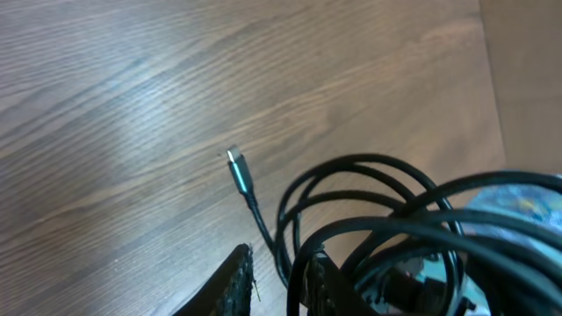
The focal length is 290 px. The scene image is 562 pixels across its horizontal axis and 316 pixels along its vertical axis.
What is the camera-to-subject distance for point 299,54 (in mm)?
444

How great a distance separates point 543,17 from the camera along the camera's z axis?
60.9cm

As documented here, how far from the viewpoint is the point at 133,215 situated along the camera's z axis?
13.43 inches

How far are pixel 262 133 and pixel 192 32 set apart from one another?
0.161 meters

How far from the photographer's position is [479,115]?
724 mm

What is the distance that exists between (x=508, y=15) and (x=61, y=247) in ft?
3.093

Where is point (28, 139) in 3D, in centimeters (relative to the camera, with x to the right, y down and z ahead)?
(-25.9, -2.0, 28.8)

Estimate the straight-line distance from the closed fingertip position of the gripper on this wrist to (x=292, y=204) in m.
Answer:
0.361

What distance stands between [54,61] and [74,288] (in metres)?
0.248

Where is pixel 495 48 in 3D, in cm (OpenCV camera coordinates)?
(53.3, -27.4, 70.5)

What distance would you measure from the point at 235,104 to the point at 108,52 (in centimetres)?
15.9

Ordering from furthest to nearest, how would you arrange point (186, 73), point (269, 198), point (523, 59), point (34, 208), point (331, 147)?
point (523, 59), point (331, 147), point (269, 198), point (186, 73), point (34, 208)

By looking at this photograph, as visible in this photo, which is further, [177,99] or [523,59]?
[523,59]

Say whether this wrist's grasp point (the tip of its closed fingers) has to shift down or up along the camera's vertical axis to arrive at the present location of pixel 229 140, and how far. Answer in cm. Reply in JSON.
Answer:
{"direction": "up", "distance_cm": 5.8}

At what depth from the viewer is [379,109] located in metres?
0.541

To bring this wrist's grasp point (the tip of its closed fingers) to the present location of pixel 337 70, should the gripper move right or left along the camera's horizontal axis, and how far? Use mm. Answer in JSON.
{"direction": "right", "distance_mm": 95}

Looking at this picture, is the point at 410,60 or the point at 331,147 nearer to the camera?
the point at 331,147

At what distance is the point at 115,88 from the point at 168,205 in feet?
0.499

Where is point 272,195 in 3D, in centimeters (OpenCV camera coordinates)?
(-1.4, 5.6, 43.5)

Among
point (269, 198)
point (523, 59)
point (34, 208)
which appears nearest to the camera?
point (34, 208)

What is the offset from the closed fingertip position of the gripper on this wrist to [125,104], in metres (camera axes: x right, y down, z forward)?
(-0.181, -0.096, 0.234)

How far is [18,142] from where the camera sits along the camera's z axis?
0.284 metres

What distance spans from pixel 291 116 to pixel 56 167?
0.985 ft

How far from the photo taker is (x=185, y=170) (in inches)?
14.51

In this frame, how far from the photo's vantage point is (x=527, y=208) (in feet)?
2.711

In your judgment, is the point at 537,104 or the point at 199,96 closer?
the point at 199,96

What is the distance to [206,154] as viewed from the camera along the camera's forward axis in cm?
38.1
